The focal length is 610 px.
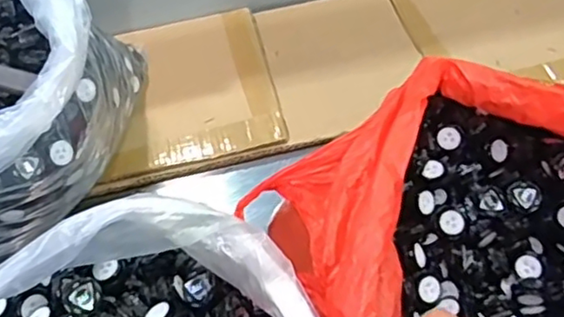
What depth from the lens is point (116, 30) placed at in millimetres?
739

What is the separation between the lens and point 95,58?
0.537 m

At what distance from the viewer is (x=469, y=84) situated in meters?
0.553

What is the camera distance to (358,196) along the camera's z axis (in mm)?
477

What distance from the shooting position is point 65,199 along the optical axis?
1.763 feet

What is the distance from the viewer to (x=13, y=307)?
0.452m

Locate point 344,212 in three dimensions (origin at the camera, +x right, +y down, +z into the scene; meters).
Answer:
(0.045, 0.038, 0.468)

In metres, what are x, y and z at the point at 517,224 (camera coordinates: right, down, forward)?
(0.202, 0.054, 0.556)

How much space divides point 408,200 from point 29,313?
319mm

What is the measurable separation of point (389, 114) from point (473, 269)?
152mm

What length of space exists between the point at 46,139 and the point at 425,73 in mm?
323

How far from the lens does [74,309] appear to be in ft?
1.441

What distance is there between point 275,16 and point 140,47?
18.0 cm

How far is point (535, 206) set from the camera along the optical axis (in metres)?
0.559

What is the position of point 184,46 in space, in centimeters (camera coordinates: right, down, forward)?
(-12.1, -13.9, 74.0)

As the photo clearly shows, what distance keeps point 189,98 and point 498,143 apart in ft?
1.105

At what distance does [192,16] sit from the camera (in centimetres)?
76.5

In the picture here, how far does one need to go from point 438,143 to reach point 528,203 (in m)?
0.090
